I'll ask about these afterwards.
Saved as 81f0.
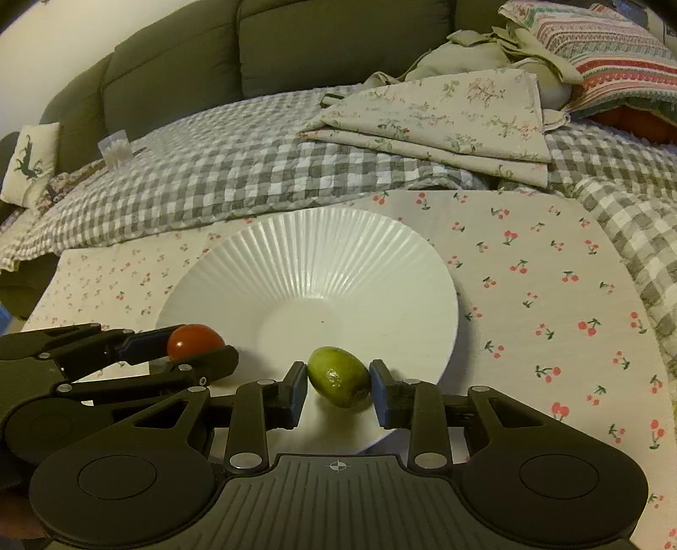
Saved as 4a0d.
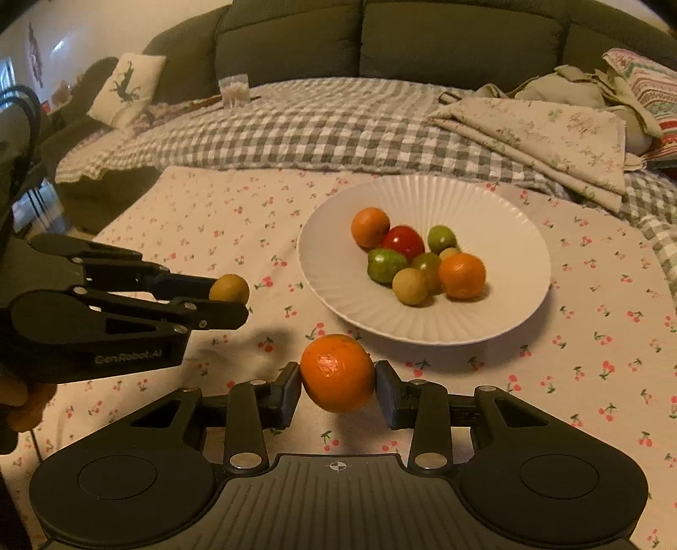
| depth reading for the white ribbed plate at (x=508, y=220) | 0.262 m |
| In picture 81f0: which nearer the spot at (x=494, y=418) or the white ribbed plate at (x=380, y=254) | The spot at (x=494, y=418) |
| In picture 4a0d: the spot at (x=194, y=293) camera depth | 0.197 m |
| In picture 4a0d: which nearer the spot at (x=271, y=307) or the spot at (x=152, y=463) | The spot at (x=152, y=463) |
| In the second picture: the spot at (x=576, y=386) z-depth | 0.175 m |
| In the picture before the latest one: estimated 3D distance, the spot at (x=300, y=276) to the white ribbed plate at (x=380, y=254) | 0.069 m |
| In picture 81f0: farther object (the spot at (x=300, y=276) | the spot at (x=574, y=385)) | The spot at (x=300, y=276) |
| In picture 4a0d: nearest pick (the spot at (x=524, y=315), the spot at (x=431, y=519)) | The spot at (x=431, y=519) |
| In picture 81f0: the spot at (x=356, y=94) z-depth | 0.446 m |
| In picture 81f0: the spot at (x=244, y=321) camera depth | 0.239 m |
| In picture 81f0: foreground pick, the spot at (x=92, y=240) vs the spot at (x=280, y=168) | The spot at (x=280, y=168) |
